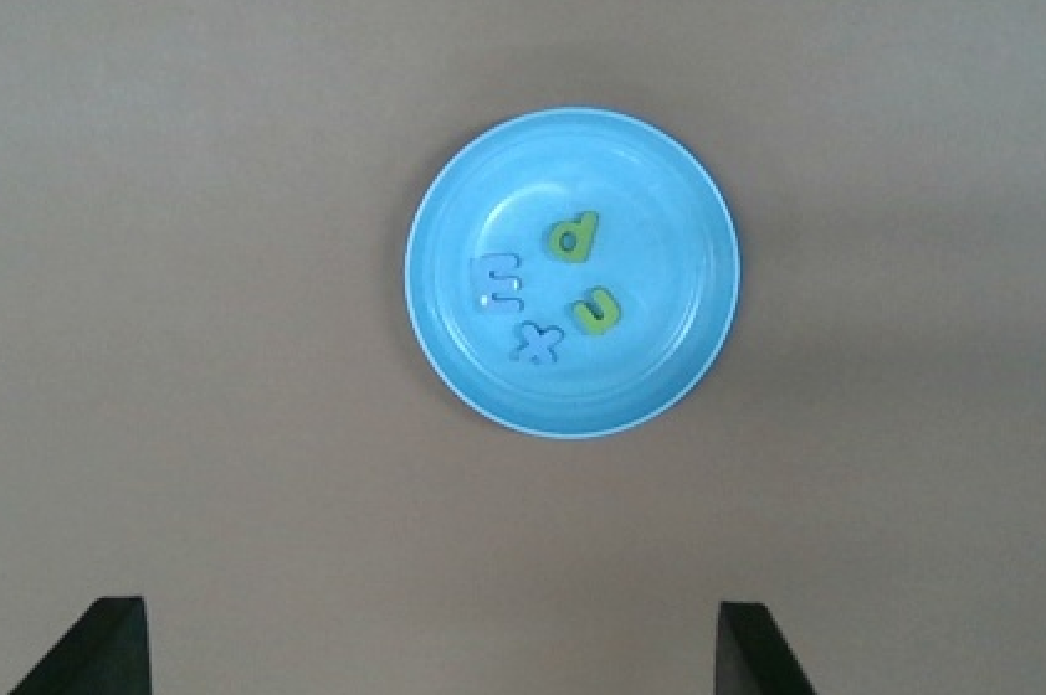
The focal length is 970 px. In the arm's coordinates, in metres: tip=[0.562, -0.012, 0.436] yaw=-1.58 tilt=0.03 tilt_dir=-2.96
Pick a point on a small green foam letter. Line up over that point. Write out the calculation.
Small green foam letter: pixel (570, 234)
Going straight down, the gripper lands at: (472, 313)
Gap right in the image ~ 0.061 m
Gap up in the image ~ 0.048 m
Image right, in the arm's axes = (cos(yaw), sin(yaw)) = (cos(-1.58), sin(-1.58)) = (-0.009, -1.000)
Image up, in the arm's axes = (-sin(yaw), cos(yaw)) = (1.000, -0.009)
Move = gap right * image right + gap up * image up = 0.061 * (-0.009, -1.000) + 0.048 * (1.000, -0.009) = (0.047, -0.061) m
Target = tip + move = (0.562, -0.012) + (0.047, -0.061) = (0.609, -0.073) m
Length of the move = sqrt(0.047**2 + (-0.061)**2) = 0.077 m
Lined up already (within 0.02 m)? 0.077 >= 0.02, so no
